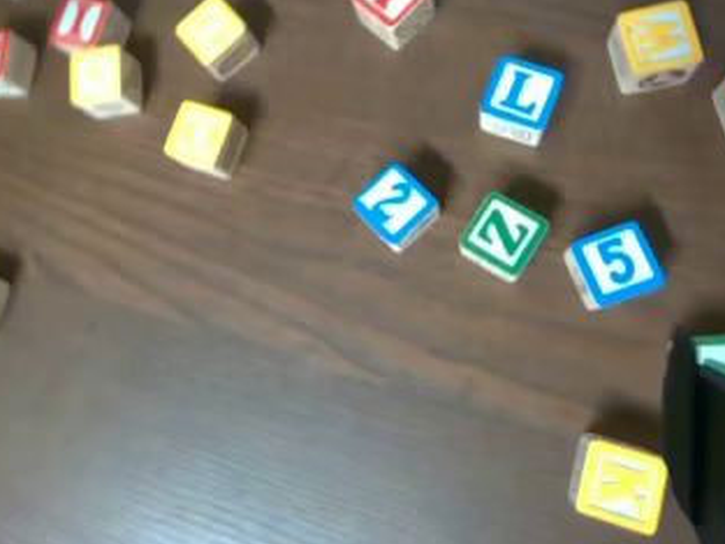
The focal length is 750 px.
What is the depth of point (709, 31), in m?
0.360
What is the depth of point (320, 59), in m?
0.411
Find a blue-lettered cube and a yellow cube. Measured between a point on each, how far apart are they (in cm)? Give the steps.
Blue-lettered cube: pixel (610, 260), depth: about 32.2 cm
Yellow cube: pixel (617, 491), depth: about 30.3 cm
Gap across the image: about 9.2 cm
Depth gap = 32.2 - 30.3 = 1.9 cm
Total distance = sqrt(gap across the image^2 + depth gap^2) = sqrt(9.2^2 + 1.9^2) = 9.4 cm
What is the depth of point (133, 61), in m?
0.425
